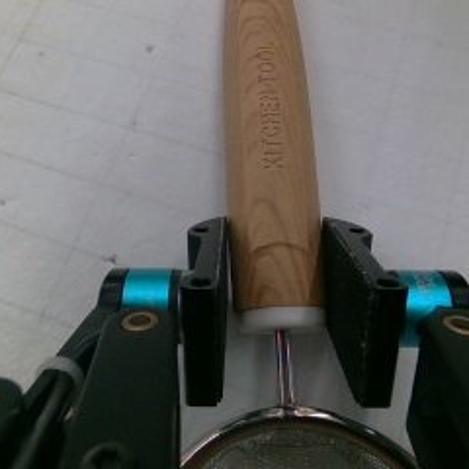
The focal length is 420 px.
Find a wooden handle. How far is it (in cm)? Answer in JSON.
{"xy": [270, 153], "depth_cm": 9.5}
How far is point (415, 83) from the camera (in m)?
0.13
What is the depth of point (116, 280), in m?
0.08
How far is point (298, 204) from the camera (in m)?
0.09
